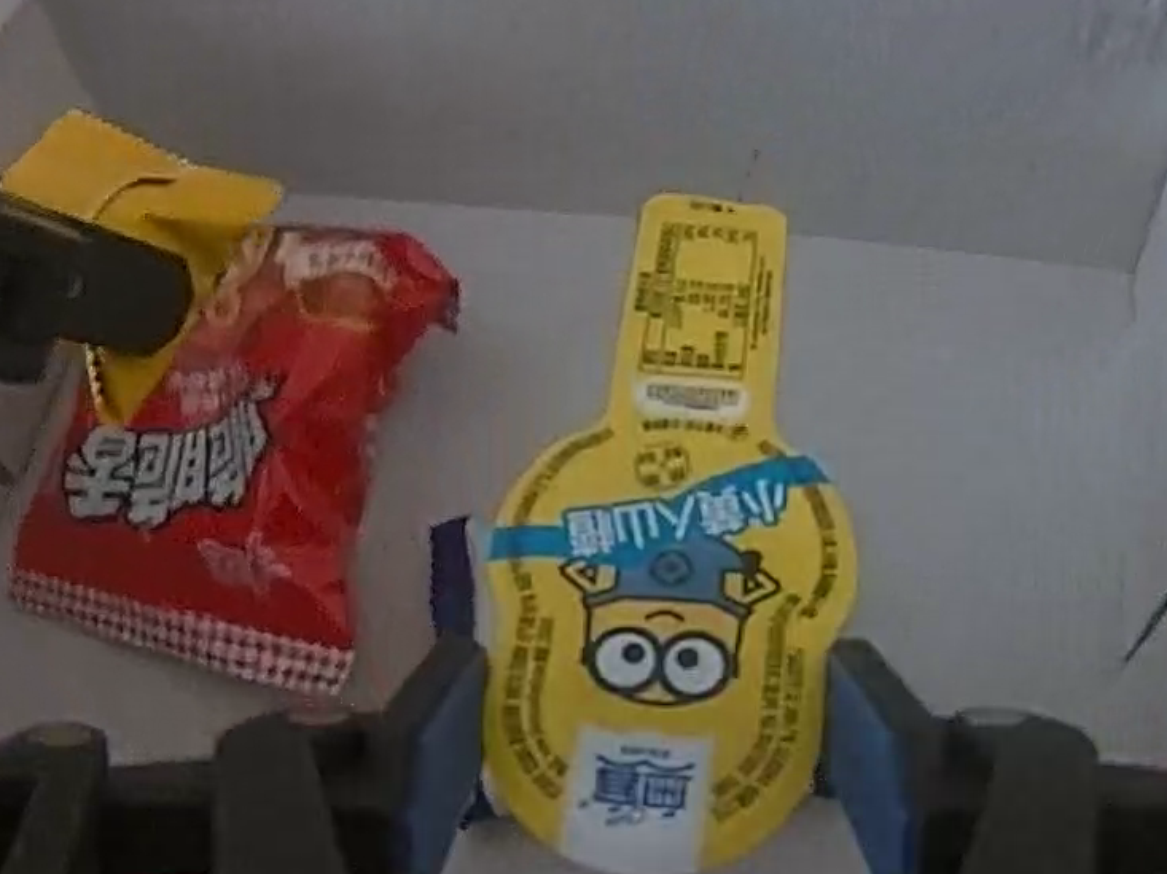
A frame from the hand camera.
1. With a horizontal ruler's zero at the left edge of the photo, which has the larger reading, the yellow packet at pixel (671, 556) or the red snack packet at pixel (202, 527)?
the yellow packet
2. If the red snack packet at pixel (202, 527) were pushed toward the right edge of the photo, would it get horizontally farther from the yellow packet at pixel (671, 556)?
no
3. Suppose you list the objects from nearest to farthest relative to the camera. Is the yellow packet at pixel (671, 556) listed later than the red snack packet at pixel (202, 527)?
no
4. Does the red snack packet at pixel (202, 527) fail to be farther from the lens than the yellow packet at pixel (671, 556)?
no
